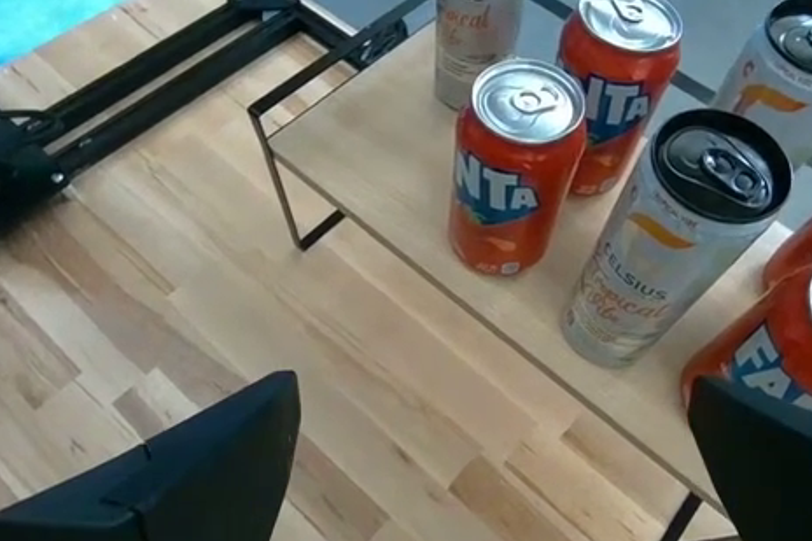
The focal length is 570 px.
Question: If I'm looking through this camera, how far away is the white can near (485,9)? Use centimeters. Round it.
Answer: The camera is 34cm from the white can near (485,9).

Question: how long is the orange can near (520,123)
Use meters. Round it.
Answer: About 0.13m, I think.

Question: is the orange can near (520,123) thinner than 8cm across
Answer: Yes.

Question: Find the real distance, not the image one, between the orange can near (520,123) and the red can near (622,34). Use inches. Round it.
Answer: They're about 3in apart.

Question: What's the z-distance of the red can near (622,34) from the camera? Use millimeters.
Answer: The depth is 293mm.

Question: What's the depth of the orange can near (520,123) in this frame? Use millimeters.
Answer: Roughly 264mm from the viewpoint.

